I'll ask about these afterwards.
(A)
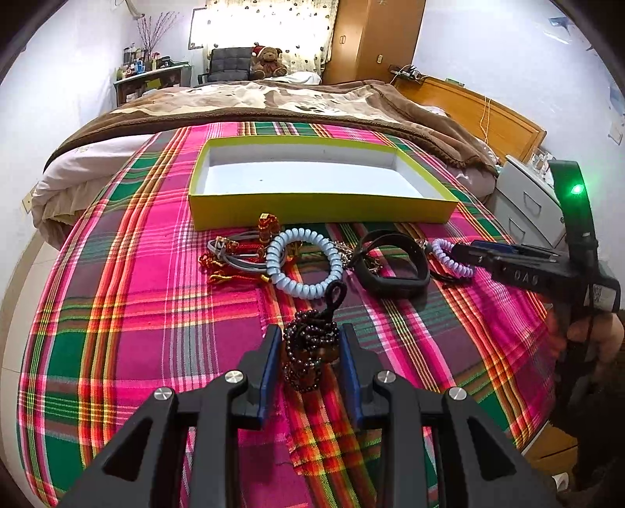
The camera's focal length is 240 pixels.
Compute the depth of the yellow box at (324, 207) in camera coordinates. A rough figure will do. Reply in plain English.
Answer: Roughly 20 cm from the viewpoint.
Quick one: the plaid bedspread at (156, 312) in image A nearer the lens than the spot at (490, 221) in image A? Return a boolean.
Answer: True
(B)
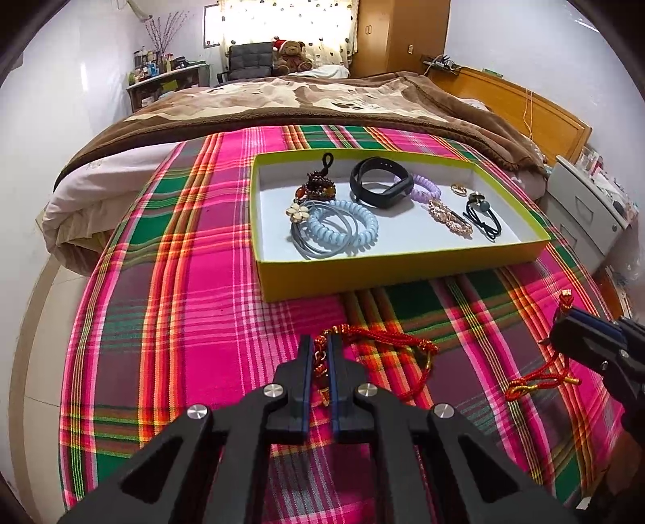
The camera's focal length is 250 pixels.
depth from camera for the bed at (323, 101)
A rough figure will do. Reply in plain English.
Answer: About 79 cm.
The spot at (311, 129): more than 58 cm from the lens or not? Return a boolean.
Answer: False
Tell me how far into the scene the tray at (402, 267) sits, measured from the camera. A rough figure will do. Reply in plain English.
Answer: 14 cm, roughly.
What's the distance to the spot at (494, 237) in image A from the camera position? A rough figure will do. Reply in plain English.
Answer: The depth is 27 cm.
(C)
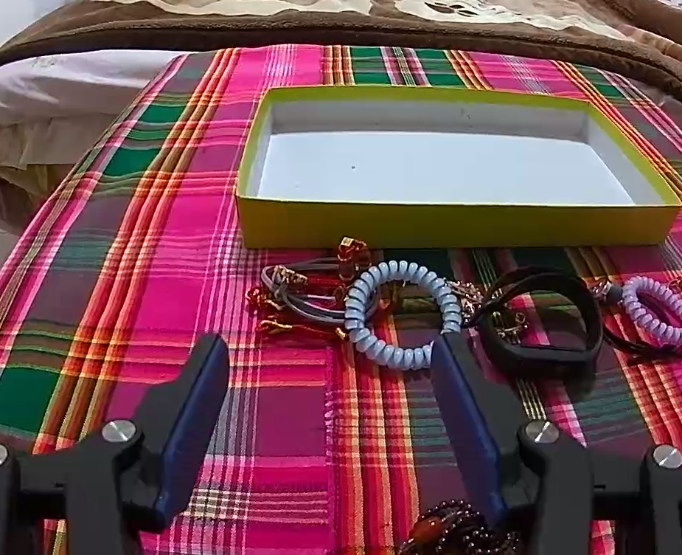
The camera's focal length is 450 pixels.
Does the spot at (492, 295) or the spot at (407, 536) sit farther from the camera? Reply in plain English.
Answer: I think the spot at (492, 295).
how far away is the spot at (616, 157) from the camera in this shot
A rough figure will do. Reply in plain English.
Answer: Roughly 30 cm from the viewpoint.
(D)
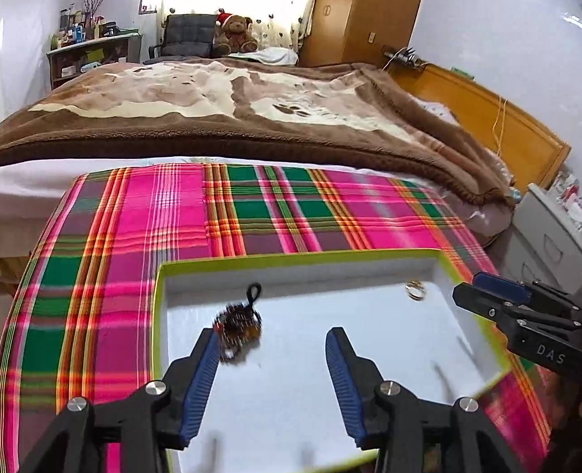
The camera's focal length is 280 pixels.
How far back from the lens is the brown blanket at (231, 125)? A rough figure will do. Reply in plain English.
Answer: Close to 49 cm.
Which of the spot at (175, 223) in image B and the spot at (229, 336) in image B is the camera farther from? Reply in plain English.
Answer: The spot at (175, 223) in image B is farther.
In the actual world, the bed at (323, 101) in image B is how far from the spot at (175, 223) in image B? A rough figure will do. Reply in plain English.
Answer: Somewhere around 89 cm.
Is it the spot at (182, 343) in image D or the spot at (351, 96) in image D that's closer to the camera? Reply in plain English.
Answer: That's the spot at (182, 343) in image D.
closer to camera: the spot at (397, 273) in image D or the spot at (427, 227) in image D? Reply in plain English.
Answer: the spot at (397, 273) in image D
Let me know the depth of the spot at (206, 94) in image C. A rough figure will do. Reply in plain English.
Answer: About 39 cm.
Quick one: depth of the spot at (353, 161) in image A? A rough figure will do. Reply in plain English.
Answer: That's 32 cm.
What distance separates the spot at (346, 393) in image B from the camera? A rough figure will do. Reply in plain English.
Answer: 8 cm from the camera.
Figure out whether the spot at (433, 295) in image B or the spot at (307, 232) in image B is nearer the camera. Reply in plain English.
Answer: That's the spot at (433, 295) in image B.
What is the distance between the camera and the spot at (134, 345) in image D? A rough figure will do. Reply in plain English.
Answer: Maybe 16 cm.
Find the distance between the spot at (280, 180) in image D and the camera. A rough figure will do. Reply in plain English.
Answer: Depth: 36 cm.
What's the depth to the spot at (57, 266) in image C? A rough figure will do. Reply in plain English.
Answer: Somewhere near 23 cm.
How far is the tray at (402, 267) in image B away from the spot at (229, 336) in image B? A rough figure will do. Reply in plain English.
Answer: Roughly 11 cm in a straight line.
